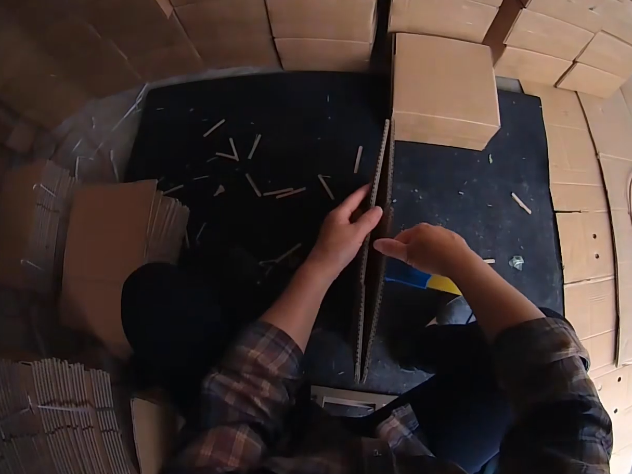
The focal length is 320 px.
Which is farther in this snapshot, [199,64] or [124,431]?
[199,64]

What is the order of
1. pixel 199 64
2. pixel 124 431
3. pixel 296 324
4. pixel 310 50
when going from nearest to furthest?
pixel 296 324 → pixel 124 431 → pixel 310 50 → pixel 199 64

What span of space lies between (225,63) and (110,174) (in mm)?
491

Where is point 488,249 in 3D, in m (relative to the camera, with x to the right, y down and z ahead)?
(0.413, 0.029, 0.698)

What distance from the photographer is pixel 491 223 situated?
70.3cm

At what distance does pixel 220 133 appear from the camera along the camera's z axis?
2.727ft

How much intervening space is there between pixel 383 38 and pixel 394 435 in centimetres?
87.5

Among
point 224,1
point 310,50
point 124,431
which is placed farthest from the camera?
point 310,50

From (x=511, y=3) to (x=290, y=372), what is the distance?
34.45 inches

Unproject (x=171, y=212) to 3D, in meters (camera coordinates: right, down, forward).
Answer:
(-0.346, -0.058, 0.713)

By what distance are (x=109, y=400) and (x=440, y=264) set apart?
69.5cm

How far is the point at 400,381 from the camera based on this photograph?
0.69 meters

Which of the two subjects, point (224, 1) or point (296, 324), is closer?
point (296, 324)

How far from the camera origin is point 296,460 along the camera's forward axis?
24.4 centimetres

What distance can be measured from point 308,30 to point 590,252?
0.96 metres

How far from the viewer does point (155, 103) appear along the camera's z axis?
0.85 m

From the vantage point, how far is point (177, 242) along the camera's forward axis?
753 millimetres

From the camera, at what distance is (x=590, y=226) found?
66.1 cm

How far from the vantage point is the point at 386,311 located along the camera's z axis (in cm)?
73.4

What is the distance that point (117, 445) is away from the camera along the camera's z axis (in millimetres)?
491

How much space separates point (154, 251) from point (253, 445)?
1.777 ft

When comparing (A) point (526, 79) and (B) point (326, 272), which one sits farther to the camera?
(A) point (526, 79)

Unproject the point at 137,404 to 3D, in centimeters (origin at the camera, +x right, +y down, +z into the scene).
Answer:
(-34.7, 30.7, 48.1)
